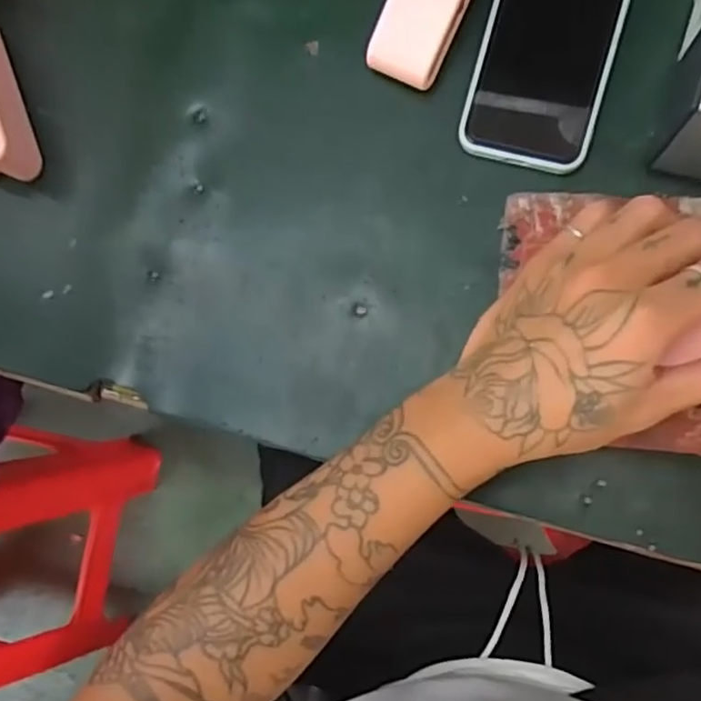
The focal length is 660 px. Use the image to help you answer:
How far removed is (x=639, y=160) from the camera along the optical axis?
388 millimetres

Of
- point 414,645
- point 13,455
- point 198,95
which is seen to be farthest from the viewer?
point 13,455

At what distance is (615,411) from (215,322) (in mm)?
246

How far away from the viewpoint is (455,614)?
0.528m

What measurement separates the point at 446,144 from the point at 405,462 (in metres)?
0.198

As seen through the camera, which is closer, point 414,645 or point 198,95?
point 198,95

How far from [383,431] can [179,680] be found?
0.516ft

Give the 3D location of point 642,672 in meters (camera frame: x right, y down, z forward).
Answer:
(0.219, 0.241, 0.471)

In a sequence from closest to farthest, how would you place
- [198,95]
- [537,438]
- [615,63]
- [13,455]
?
[537,438], [615,63], [198,95], [13,455]

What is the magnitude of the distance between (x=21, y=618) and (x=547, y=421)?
1.182m

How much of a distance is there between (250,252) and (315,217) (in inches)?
1.83

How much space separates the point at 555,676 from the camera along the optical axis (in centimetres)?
47.5

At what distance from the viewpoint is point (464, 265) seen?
1.304 feet

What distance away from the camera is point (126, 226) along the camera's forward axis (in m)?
0.437

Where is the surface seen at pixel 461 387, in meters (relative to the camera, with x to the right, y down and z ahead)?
(0.053, 0.018, 0.313)

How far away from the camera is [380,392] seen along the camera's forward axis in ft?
1.320

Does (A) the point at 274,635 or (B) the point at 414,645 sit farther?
(B) the point at 414,645

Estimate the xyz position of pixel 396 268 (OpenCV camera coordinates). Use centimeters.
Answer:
(2.8, -4.8, 40.3)

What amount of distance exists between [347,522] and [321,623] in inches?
2.26

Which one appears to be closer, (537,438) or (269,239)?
(537,438)

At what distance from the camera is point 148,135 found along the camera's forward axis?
1.423 ft

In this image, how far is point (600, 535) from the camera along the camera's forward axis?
14.46 inches

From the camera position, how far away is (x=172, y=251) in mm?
432
